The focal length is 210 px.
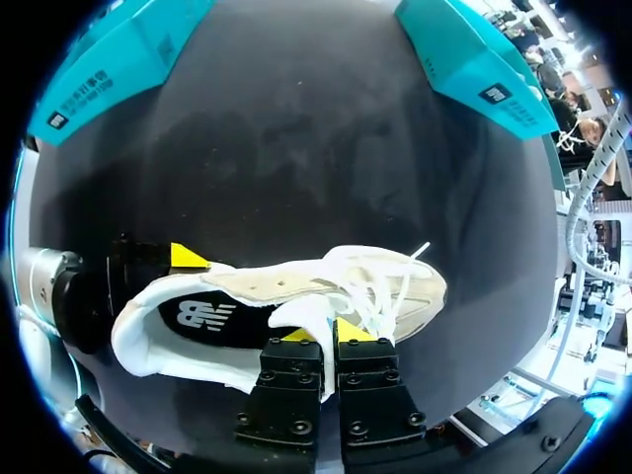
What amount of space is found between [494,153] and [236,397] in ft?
1.89

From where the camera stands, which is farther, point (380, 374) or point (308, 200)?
point (308, 200)

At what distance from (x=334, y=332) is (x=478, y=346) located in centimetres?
35.8

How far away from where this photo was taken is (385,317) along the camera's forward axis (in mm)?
123

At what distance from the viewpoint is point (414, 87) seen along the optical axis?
23.5 centimetres

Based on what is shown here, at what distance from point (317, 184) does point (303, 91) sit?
0.403 ft

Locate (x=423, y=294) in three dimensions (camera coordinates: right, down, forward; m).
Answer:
(0.079, 0.044, 0.162)

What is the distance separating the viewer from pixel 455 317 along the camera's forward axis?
25.7 cm

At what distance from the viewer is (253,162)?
0.19 m

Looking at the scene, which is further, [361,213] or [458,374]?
[458,374]

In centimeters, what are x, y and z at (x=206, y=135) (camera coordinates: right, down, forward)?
(-13.5, -11.7, 17.7)

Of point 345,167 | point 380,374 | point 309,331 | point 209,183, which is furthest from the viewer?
point 345,167

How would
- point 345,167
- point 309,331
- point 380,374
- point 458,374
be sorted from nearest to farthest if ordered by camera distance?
1. point 380,374
2. point 309,331
3. point 345,167
4. point 458,374

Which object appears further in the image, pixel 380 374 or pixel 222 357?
pixel 222 357

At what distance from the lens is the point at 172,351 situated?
0.12 meters

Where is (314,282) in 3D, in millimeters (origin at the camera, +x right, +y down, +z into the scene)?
(-9, 23, 118)

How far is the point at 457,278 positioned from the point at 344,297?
0.22 meters

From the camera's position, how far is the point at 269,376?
6.7cm

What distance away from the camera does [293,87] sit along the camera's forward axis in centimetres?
19.6

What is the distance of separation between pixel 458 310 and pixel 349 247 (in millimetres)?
206

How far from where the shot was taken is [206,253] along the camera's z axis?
183mm

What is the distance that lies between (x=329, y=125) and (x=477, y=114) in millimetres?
319

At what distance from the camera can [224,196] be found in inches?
7.30
